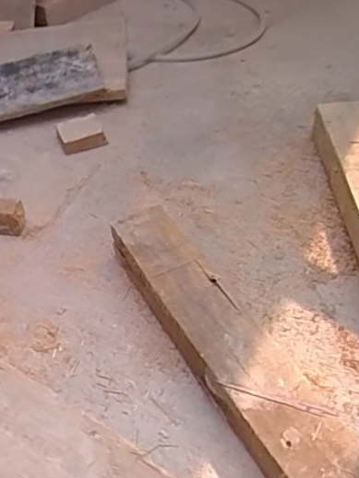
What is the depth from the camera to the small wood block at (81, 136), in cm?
63.0
